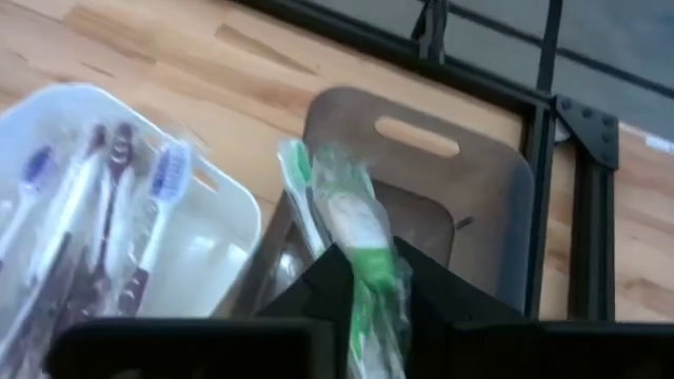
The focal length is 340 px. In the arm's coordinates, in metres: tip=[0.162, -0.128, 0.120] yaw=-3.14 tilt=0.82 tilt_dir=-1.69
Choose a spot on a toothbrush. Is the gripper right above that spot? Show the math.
Toothbrush: at (172, 177)
Where the gripper would land: (325, 306)
Offset right in the picture ≈ -0.082 m
Offset up in the picture ≈ 0.043 m
Picture right, in the arm's axes = (cos(yaw), sin(yaw)) = (cos(-3.14), sin(-3.14)) = (-1.000, -0.002)
Picture up, in the arm's axes = (-sin(yaw), cos(yaw)) = (0.002, -1.000)
Move = offset right × picture right + offset up × picture up = -0.082 × (-1.000, -0.002) + 0.043 × (0.002, -1.000) = (0.082, -0.043) m
Goal = tip + move = (0.162, -0.128) + (0.082, -0.043) = (0.244, -0.171) m
Length of the move = √(0.082² + (-0.043)²) = 0.093 m
Lined up (within 0.02 m)? 0.093 ≥ 0.02, so no
